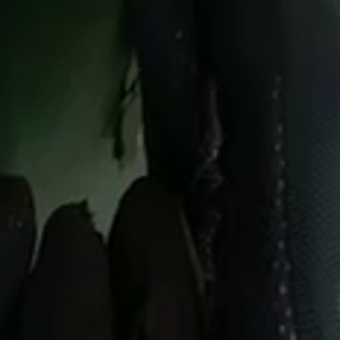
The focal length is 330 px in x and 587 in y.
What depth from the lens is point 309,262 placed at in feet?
0.22

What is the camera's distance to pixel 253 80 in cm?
7.1

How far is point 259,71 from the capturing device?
0.07 meters

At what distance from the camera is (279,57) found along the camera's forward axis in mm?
70

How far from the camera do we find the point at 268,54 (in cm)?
7.1

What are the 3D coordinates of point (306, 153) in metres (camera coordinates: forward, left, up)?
(0.068, -0.025, 0.001)

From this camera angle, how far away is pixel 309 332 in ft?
0.21

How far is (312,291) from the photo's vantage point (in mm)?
65

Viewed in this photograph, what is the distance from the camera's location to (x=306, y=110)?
2.69 inches

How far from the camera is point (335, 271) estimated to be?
0.07 meters
